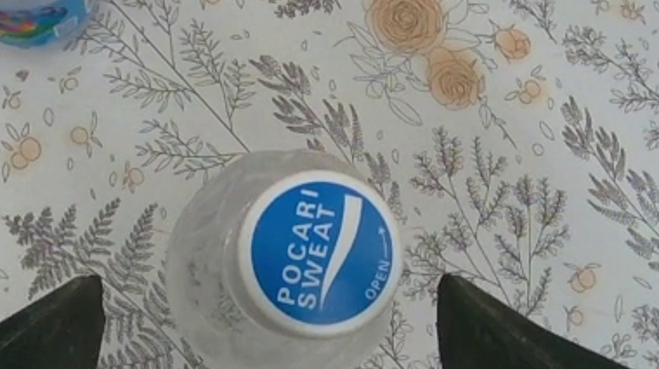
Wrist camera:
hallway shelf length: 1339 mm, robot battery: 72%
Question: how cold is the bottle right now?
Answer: can't tell from a photo

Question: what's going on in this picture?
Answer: a clear bottle with a blue and white pocari sweat cap is seen from above on a cloth-like surface printed with flowers and leaves, with dark gripper fingers at the lower edges and part of a colorful item in the top left corner.

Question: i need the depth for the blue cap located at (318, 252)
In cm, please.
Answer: 11.5

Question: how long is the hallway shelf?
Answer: 1339 mm

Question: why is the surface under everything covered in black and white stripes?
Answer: it isn't striped, it's a pale surface printed with leaves and flowers.

